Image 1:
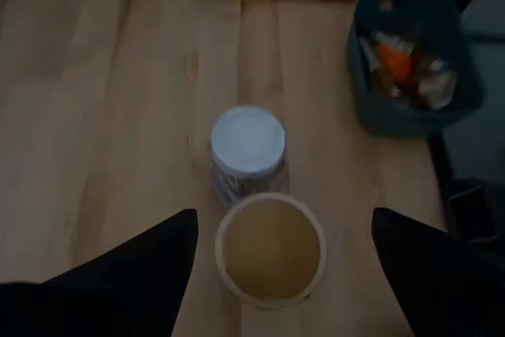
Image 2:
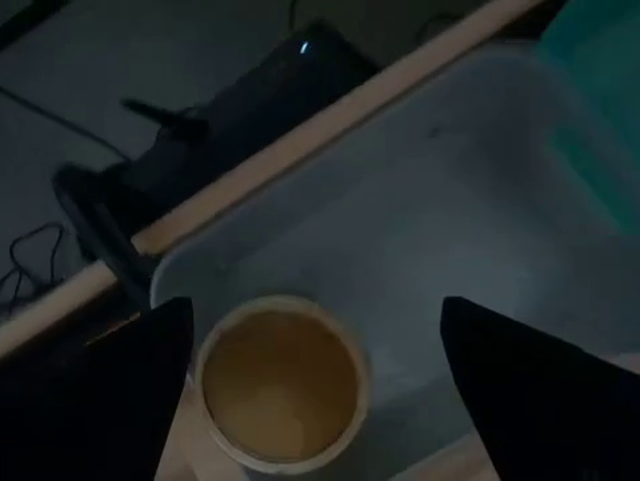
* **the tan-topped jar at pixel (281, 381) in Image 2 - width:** 5.8 cm
